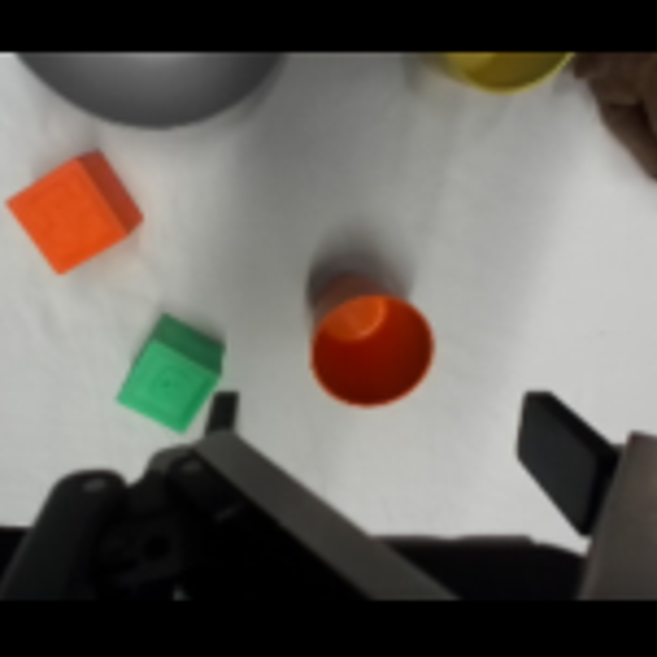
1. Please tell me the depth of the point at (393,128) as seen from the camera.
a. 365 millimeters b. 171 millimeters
a
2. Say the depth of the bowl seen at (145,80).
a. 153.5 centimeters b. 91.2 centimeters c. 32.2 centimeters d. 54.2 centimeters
c
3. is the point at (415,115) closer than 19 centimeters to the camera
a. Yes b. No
b
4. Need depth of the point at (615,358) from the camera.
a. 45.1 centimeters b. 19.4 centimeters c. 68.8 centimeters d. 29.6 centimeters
a
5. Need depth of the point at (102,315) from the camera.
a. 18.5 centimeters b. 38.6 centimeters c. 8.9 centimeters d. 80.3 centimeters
b
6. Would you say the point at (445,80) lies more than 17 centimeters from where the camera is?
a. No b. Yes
b
